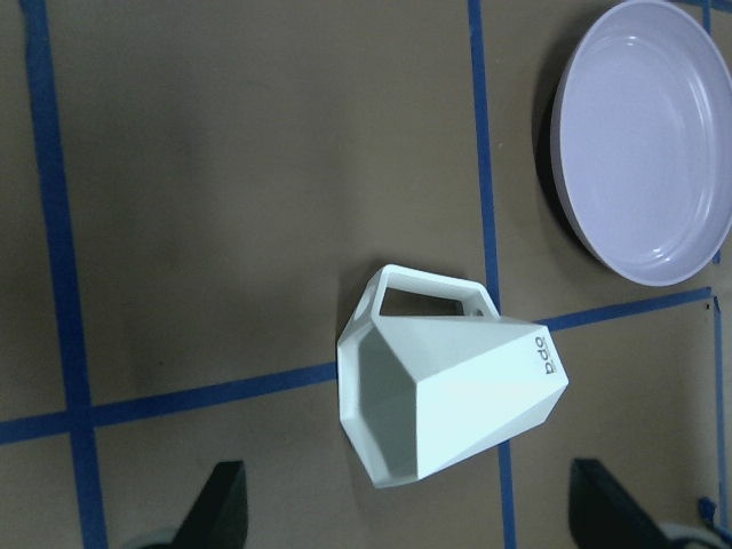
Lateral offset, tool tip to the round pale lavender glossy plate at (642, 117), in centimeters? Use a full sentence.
Relative to the jaws, the side-to-side position of the round pale lavender glossy plate at (642, 117) is 19.1cm right.

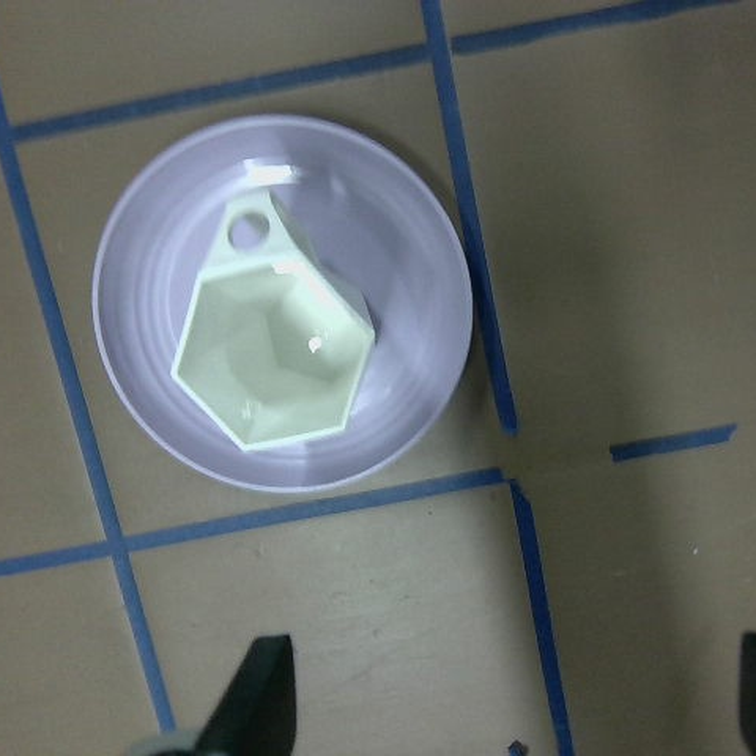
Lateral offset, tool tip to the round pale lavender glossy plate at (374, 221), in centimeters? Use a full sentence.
Relative to the jaws, the side-to-side position of the round pale lavender glossy plate at (374, 221) is 6.1cm left.

